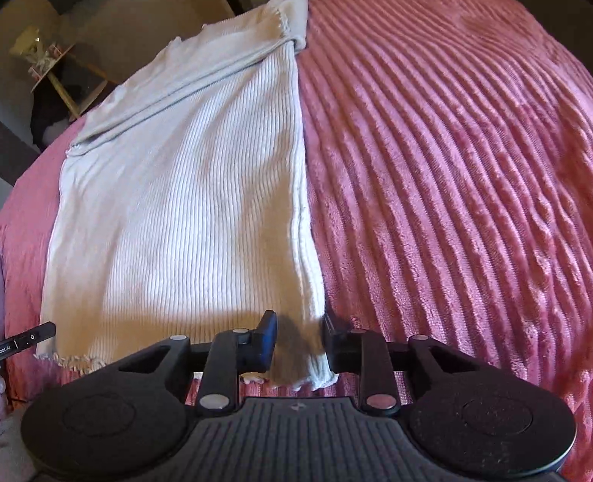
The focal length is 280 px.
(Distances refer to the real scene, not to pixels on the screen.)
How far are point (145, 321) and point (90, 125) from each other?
0.424 m

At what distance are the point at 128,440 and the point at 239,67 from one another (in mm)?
338

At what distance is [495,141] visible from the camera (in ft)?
0.491

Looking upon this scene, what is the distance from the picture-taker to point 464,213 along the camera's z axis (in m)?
0.137

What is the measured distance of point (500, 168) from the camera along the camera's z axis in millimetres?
142

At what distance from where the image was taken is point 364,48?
0.224 metres

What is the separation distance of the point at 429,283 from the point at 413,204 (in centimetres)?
4.6

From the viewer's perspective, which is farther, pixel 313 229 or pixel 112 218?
pixel 112 218

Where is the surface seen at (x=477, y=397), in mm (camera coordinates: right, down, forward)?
(42, 36, 48)

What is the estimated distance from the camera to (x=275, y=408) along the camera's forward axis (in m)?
0.056

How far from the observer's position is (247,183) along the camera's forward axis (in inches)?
7.86

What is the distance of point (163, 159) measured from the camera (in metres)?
0.243

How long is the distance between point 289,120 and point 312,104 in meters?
0.028

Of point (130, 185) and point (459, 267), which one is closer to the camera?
point (459, 267)

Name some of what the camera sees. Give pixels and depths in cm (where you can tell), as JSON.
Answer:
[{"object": "bedspread", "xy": [465, 185], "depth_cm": 14.3}, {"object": "small wooden side table", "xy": [55, 68]}]

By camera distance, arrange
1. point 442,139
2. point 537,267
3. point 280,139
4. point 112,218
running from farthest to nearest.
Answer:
point 112,218 → point 280,139 → point 442,139 → point 537,267

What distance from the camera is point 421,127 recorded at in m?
0.169

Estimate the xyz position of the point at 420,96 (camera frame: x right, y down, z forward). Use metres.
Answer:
(0.093, -0.110, 0.179)
